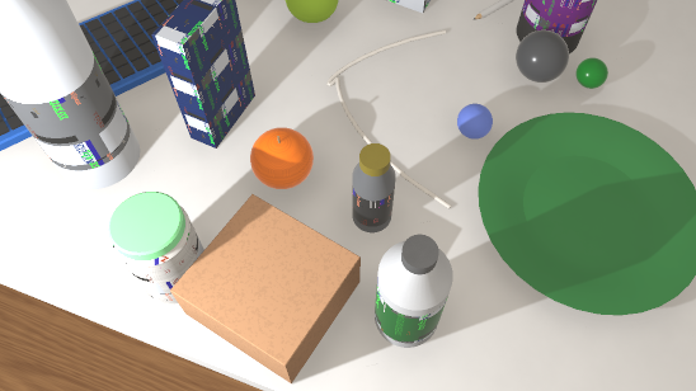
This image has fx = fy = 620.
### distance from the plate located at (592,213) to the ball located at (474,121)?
roughly 0.17 meters

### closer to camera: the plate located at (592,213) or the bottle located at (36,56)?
the bottle

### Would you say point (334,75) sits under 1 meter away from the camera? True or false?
true

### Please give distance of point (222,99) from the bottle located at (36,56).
roughly 0.21 meters

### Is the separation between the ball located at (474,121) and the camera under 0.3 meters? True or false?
false

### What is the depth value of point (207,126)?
roughly 0.71 meters

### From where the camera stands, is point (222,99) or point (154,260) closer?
point (154,260)

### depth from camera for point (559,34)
roughly 0.78 meters

